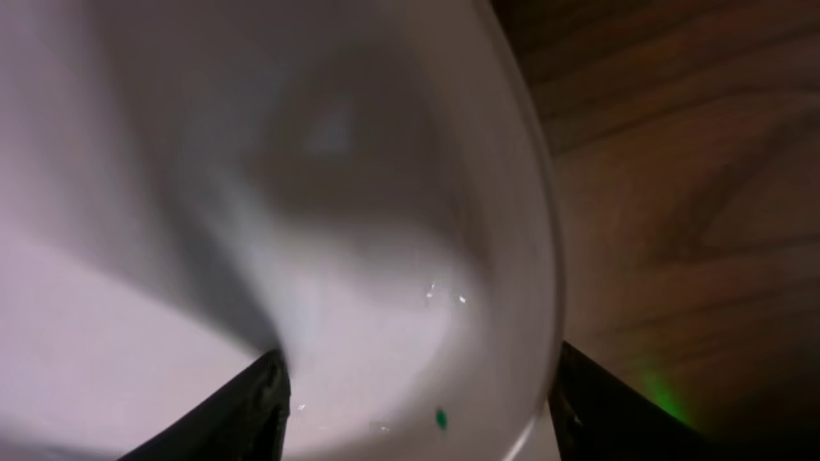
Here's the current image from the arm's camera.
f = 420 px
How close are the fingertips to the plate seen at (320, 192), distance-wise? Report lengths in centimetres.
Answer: 4.8 cm
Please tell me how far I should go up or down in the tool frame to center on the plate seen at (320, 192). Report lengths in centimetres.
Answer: 3.9 cm up
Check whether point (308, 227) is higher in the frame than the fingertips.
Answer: yes
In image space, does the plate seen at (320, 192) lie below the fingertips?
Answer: no
